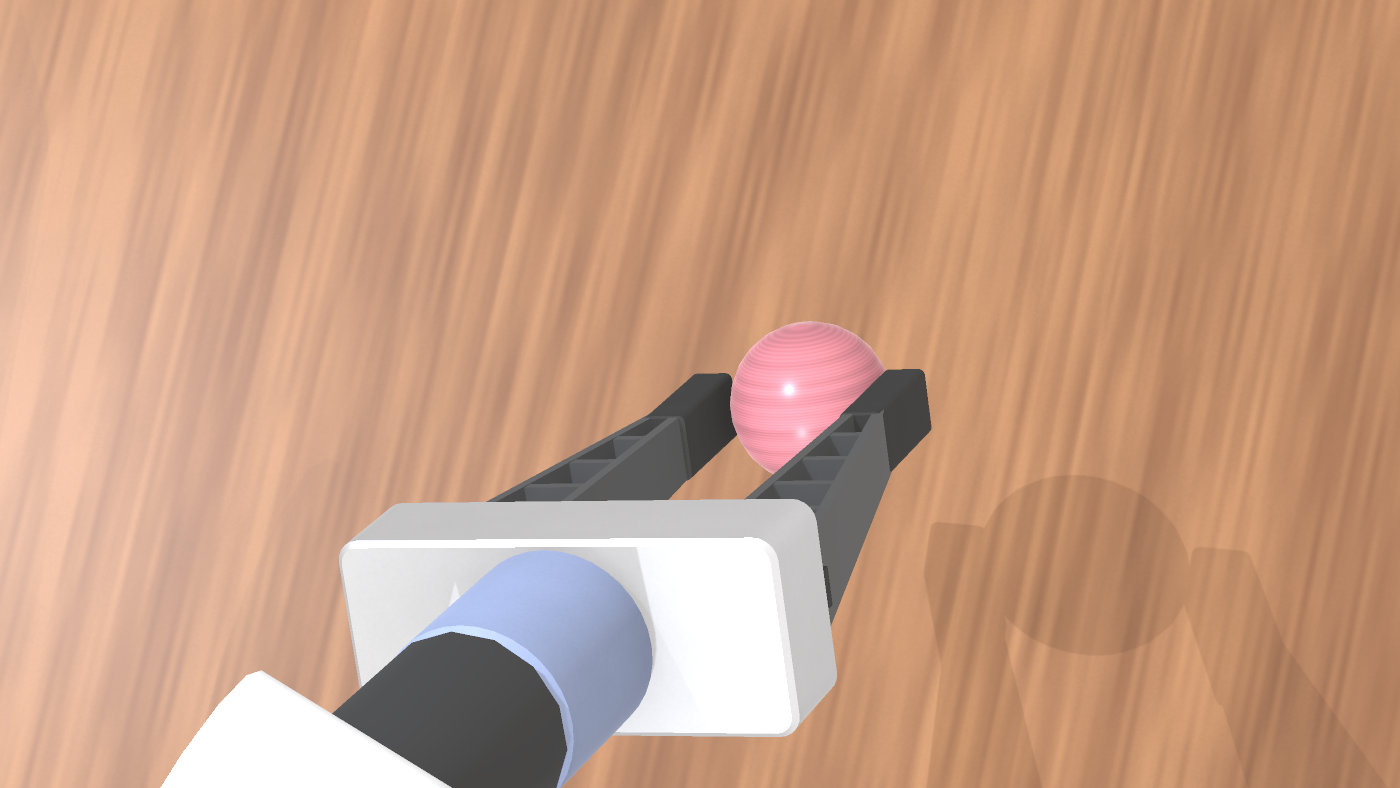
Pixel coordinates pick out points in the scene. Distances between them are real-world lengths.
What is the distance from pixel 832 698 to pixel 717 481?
0.205 ft

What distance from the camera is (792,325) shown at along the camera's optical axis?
1064 millimetres

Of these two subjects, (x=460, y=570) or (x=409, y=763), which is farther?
(x=460, y=570)

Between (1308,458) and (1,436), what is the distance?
0.333 meters

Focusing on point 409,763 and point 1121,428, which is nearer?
point 409,763

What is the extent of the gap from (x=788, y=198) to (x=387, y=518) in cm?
26.3

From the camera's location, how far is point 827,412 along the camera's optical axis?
1050mm

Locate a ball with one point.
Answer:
(797, 388)

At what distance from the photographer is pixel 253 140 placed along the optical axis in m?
1.197

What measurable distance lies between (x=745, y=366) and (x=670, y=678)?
0.148 m

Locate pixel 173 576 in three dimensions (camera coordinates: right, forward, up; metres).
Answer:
(-0.134, 1.177, -0.046)

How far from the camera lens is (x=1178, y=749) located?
1.166 m

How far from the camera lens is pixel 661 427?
1.039m

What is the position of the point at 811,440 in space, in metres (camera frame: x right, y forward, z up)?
(0.025, 1.052, -0.011)

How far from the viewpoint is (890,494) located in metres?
1.179

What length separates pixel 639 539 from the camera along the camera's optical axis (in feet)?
3.025

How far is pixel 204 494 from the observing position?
1.181 meters

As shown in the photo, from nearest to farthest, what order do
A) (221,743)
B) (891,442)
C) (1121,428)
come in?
1. (221,743)
2. (891,442)
3. (1121,428)
